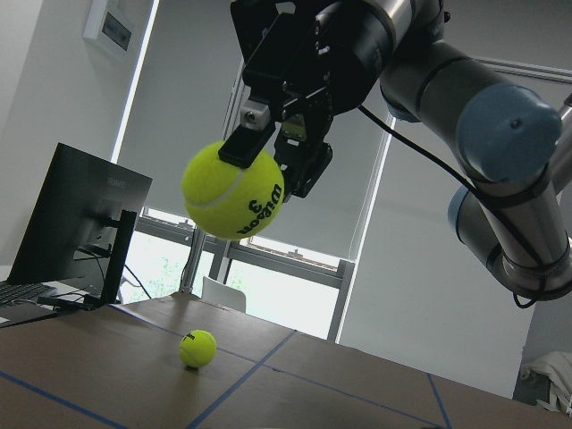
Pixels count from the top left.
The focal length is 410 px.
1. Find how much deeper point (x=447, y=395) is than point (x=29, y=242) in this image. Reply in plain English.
Close to 6.4 inches.
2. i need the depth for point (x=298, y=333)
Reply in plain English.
Point (x=298, y=333) sits about 48.7 inches away.
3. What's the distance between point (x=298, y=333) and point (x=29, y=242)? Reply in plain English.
~29.3 inches
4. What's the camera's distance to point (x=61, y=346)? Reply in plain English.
Estimated at 27.9 inches.
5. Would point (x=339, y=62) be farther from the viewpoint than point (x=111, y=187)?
No.
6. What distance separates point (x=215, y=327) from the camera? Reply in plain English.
The camera is 42.2 inches from point (x=215, y=327).
